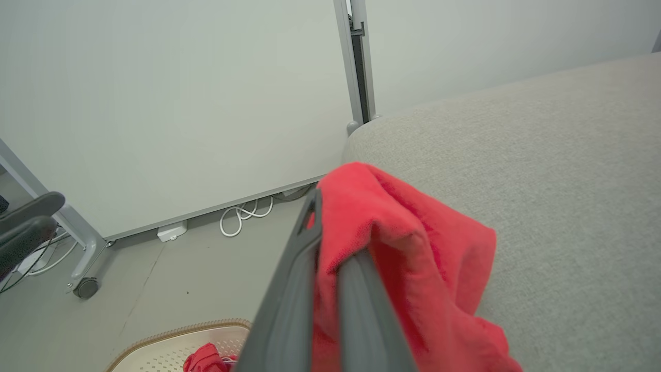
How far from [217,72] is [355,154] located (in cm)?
45.9

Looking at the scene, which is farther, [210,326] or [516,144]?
[210,326]

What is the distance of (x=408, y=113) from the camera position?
480mm

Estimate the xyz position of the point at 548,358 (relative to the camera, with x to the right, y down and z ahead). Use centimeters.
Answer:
(14.3, 11.3, 15.2)

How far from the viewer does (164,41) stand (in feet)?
1.939

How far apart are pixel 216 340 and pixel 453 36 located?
0.928 meters

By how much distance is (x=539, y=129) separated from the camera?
31.6 cm

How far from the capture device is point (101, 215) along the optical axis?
0.816m

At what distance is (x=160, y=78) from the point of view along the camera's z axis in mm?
632

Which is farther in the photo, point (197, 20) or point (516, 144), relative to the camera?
point (197, 20)

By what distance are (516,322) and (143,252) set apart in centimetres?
106.9

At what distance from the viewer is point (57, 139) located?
2.173 feet

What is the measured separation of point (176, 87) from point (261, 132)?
9.60 inches

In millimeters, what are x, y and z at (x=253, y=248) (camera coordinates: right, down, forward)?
(-233, 201, 782)

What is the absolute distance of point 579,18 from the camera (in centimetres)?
71.1

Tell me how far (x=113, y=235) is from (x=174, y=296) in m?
0.397

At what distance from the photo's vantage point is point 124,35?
567 millimetres

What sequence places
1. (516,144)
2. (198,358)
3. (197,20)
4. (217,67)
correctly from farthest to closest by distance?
(217,67) → (197,20) → (198,358) → (516,144)

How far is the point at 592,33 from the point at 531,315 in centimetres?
108.0

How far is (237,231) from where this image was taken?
86.5cm

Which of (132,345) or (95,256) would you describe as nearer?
(132,345)

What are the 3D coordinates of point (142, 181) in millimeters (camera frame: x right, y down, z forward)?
(-586, -9, 778)

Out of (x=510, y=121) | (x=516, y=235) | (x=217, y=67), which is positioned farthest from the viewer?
(x=217, y=67)
